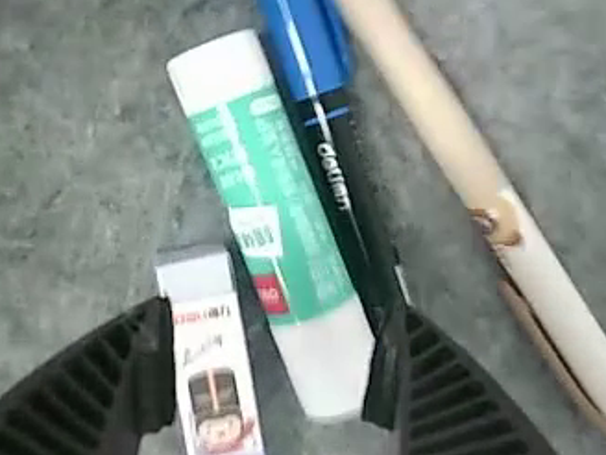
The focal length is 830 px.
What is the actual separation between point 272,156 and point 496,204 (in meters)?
0.055

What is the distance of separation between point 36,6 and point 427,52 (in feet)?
0.305

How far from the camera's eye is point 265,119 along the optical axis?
17.9 centimetres

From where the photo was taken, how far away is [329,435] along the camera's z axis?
20.1 cm

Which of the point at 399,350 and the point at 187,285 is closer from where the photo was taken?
the point at 399,350

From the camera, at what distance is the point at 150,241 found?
0.193 metres

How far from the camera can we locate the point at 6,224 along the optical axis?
188mm

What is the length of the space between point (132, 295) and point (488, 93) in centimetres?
9.8

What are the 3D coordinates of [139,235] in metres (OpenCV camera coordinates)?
(-0.038, 0.002, 0.192)

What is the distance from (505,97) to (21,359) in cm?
13.0

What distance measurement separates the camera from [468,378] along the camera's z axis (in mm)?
115

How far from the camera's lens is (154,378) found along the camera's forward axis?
122 millimetres

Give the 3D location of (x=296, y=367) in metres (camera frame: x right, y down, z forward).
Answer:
(-0.002, 0.031, 0.187)

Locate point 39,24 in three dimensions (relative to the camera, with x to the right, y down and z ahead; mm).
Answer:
(-61, -47, 187)

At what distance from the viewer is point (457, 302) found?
0.670 feet

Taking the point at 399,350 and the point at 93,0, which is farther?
the point at 93,0

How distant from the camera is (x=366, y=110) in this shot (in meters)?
0.199

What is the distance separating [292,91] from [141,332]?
0.275ft

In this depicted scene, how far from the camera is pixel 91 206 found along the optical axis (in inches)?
7.50

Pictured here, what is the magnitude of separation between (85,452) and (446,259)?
12.1cm
